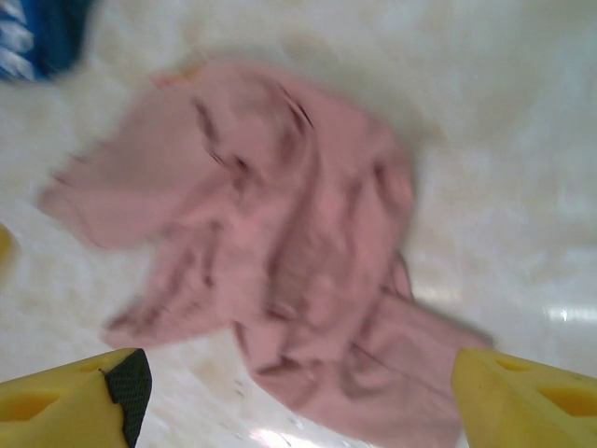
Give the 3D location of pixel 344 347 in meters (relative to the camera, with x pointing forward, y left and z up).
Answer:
(0.237, -0.030, -0.077)

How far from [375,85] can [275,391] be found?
0.790ft

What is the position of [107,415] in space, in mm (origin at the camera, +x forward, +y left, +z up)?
(76, 40, -39)

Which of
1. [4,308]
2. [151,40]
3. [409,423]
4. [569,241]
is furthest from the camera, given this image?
[4,308]

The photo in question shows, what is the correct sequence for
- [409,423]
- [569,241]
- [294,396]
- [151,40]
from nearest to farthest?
[569,241]
[409,423]
[294,396]
[151,40]

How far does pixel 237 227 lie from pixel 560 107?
22.6 cm

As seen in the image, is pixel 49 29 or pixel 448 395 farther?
pixel 49 29

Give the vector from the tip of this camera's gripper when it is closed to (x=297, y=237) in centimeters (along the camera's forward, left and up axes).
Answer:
(15.7, 0.2, 2.9)

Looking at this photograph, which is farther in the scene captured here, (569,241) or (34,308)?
(34,308)

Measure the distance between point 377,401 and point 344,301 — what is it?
2.71 inches

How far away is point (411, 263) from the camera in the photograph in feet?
0.825

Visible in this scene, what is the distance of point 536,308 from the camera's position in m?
0.217

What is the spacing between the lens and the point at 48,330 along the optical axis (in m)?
0.410

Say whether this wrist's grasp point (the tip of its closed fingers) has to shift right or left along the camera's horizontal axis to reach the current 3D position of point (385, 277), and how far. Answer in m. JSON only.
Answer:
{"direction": "right", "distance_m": 0.058}

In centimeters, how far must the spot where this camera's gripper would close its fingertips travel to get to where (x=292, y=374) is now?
17.8

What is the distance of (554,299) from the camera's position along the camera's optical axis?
8.40 inches

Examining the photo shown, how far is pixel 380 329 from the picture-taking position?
0.249 metres

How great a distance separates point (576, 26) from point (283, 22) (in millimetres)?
219

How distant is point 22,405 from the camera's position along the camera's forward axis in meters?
0.071

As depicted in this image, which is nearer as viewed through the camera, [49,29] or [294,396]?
[294,396]

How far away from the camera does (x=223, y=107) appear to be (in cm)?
26.6

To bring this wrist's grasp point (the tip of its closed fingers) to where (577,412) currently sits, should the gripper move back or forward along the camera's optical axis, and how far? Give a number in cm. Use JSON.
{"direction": "back", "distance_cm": 2.3}

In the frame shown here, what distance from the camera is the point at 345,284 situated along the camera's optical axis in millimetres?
250

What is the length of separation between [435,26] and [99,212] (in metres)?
0.352

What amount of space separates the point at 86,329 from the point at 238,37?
0.335 metres

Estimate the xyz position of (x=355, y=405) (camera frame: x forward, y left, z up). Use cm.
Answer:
(23.9, -3.7, -11.6)

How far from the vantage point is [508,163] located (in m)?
0.234
